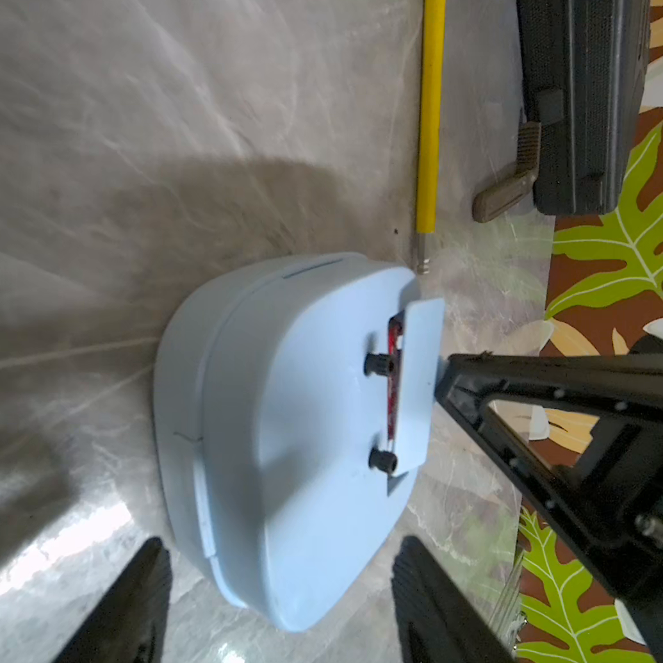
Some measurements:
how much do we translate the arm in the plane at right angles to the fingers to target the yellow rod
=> 2.9 inches right, 2.5 inches up
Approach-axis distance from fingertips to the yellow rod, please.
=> approximately 6.4 inches
